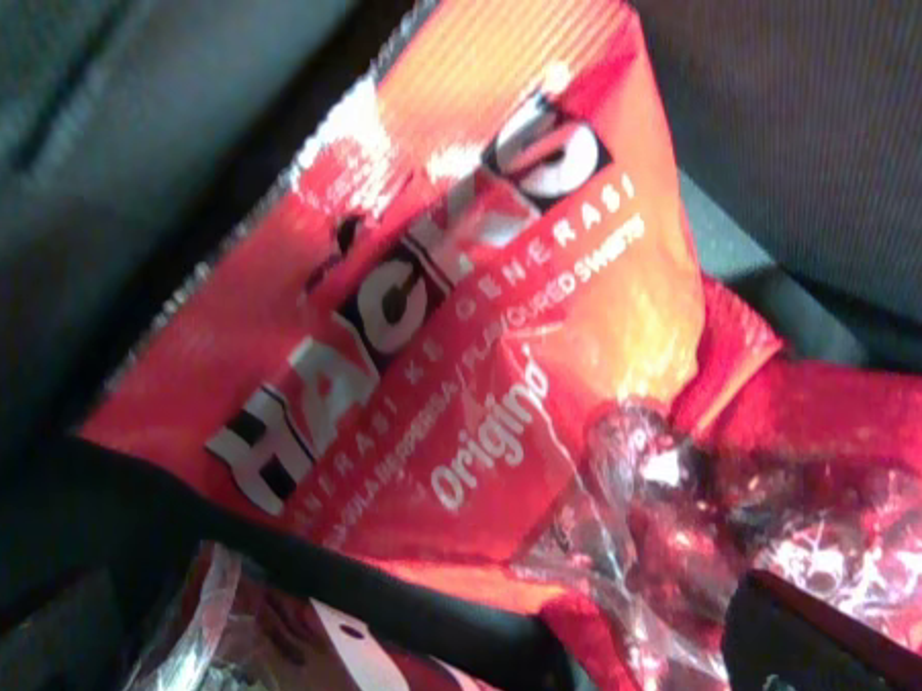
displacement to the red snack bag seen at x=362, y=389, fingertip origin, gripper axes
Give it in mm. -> Left by 7 millimetres, up by 22 millimetres, forward by 24 millimetres
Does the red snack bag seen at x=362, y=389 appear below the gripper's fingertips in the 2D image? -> No
